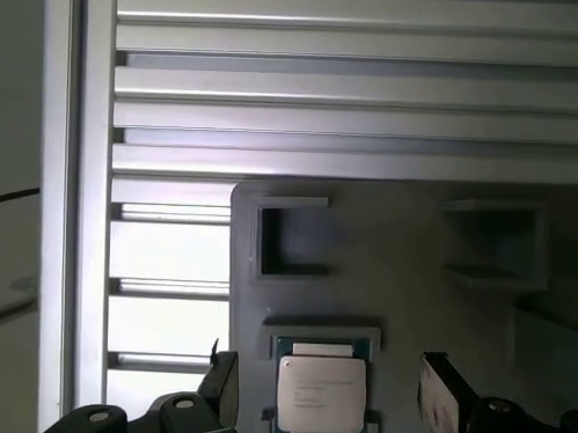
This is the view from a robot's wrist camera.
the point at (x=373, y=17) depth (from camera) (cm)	23.5
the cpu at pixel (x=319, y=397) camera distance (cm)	21.7
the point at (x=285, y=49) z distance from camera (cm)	23.7
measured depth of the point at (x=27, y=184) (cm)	109.6
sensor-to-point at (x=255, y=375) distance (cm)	23.1
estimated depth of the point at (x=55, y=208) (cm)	24.0
